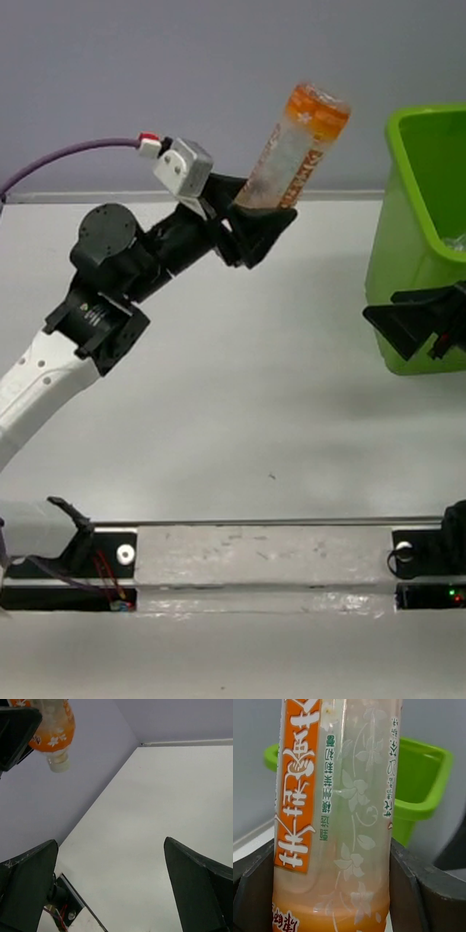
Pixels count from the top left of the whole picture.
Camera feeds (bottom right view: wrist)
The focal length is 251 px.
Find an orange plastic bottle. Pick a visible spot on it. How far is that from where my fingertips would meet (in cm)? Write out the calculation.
Where the fingertips would meet: pixel (335, 840), depth ~ 14.9 cm
Orange plastic bottle: pixel (337, 803), depth ~ 9.3 cm
Forward = object depth - fingertip depth = 9.3 - 14.9 = -5.6 cm
Right of the fingertips ~ 0.3 cm
Down from the fingertips ~ -2.0 cm
Total distance = sqrt(forward**2 + right**2 + down**2) = sqrt((-5.6)**2 + 0.3**2 + (-2.0)**2) = 6.0 cm
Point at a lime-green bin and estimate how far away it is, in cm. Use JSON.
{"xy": [423, 783], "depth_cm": 59.1}
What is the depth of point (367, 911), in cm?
9.6
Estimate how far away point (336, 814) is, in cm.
9.3
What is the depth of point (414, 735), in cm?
67.9
